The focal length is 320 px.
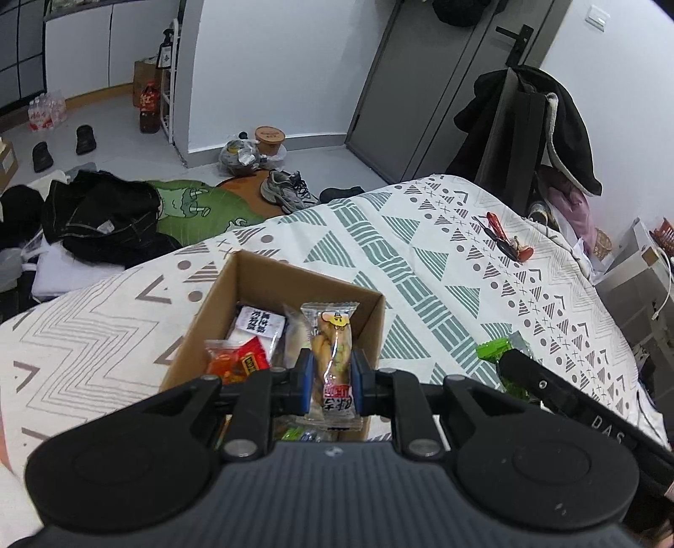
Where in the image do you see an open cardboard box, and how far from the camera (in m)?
[253, 287], 0.330 m

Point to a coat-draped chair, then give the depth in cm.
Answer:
(531, 127), 62.1 cm

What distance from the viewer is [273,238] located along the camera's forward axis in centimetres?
44.3

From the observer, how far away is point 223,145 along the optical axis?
1270 mm

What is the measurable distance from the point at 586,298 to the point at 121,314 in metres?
0.900

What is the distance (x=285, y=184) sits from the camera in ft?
3.784

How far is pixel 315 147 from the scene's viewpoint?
5.373 ft

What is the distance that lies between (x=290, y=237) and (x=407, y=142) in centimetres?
124.8

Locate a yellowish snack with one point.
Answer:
(333, 350)

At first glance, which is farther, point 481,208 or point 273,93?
point 273,93

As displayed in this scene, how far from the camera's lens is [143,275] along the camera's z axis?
1.132 ft

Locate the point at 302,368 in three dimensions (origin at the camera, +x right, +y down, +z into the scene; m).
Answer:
(-0.011, 0.033, 0.115)

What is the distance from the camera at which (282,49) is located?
41.78 inches

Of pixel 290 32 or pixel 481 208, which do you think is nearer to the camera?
pixel 481 208

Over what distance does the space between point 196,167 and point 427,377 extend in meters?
1.315

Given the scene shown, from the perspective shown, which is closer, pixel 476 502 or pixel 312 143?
pixel 476 502

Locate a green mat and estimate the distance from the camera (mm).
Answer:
(198, 207), 1099 mm

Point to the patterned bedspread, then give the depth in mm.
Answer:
[442, 261], 520 mm

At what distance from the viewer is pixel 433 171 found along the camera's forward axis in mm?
1386

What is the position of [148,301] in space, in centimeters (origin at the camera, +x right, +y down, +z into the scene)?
(-21.9, 2.5, 32.7)

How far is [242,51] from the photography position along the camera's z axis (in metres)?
0.976

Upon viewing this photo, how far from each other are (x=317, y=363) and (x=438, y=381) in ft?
0.925
